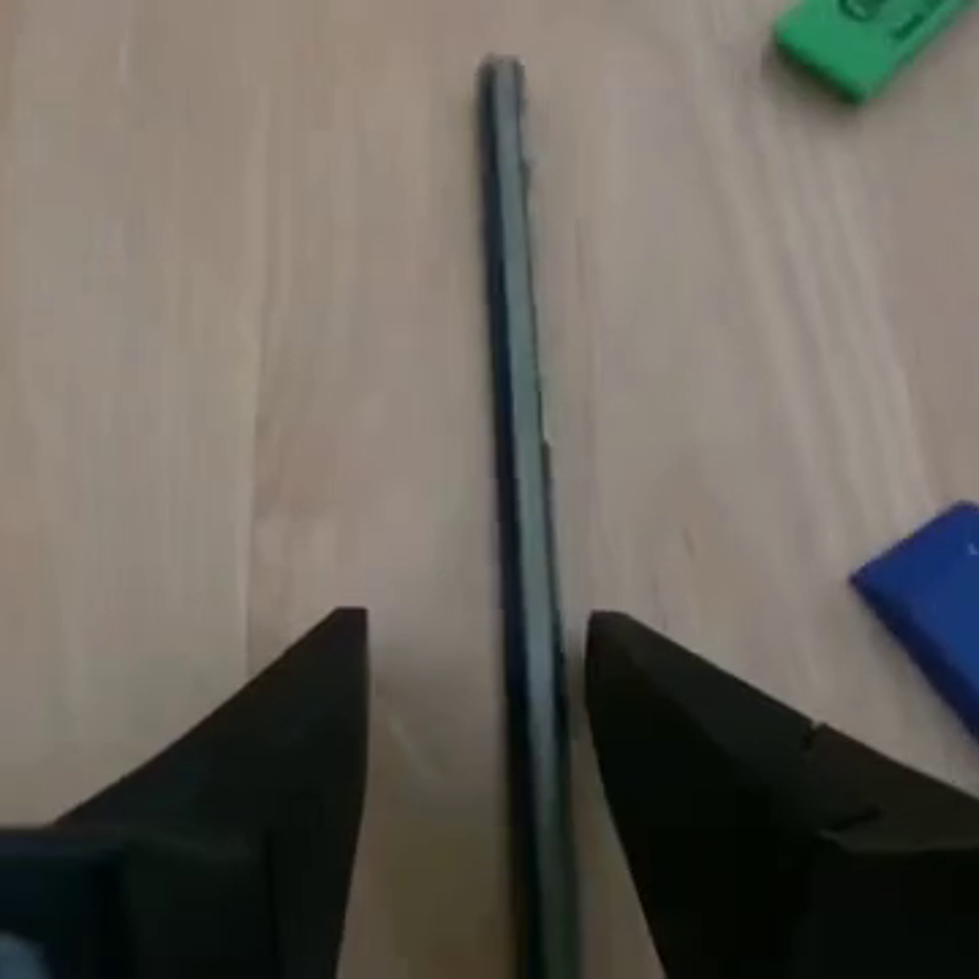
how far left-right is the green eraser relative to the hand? Right by 6.3 centimeters
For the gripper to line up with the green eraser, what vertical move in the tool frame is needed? Up by 7.5 centimeters
